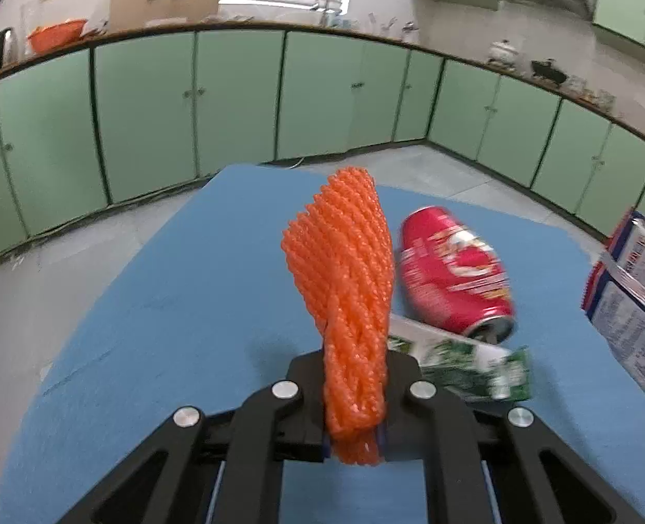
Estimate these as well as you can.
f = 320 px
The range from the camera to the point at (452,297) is 23.0 cm.
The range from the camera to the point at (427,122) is 222.4 cm.
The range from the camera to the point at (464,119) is 199.6 cm.
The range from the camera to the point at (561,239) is 37.6 cm.
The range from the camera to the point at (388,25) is 200.5 cm.
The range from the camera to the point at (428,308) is 23.4 cm.
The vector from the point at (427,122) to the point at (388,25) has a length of 89.6 cm.
